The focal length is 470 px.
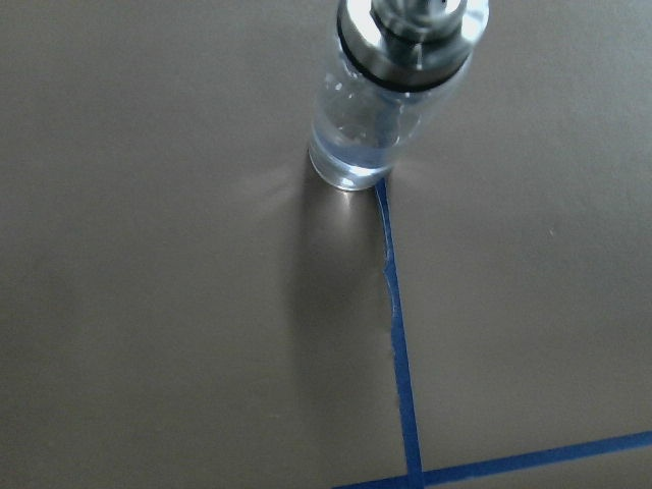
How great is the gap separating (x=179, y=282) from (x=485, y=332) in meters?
0.211

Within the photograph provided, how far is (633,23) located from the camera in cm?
36.1

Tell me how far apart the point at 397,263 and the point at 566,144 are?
15.6 centimetres

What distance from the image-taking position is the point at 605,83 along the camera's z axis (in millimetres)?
355

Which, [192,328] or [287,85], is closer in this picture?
[192,328]

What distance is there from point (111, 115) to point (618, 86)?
14.52 inches

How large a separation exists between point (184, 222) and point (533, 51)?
0.282m

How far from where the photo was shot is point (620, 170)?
1.147 ft

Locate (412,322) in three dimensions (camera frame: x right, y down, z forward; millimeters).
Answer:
(58, 55, 324)

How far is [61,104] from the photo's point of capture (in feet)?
1.024

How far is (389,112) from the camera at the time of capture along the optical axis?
0.678ft

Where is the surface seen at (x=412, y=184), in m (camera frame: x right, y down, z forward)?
(0.060, -0.041, 0.332)

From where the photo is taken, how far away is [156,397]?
30.3cm

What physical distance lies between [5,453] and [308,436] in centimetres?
18.8

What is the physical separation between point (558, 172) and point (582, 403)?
166 millimetres

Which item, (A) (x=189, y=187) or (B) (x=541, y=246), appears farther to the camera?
(B) (x=541, y=246)

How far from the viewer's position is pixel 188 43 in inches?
12.77

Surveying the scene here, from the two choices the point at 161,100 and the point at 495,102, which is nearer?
the point at 161,100

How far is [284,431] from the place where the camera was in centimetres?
30.9

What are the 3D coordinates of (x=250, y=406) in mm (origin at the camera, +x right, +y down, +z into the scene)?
(-50, 107, 308)

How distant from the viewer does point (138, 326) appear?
1.001ft
